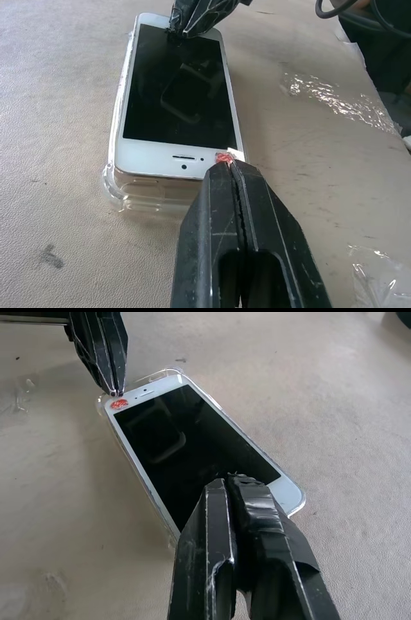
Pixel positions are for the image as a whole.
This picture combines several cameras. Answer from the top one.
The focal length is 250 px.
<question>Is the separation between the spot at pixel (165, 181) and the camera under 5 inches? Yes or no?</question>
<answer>Yes</answer>
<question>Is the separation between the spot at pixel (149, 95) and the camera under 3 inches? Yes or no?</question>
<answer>No</answer>
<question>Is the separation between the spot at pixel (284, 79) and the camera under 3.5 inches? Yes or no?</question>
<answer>No</answer>
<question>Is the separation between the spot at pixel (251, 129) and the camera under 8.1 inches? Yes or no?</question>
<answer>Yes</answer>
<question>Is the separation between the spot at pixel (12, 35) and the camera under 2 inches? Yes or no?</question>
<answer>No</answer>
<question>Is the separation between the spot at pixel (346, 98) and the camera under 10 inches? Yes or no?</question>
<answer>Yes</answer>
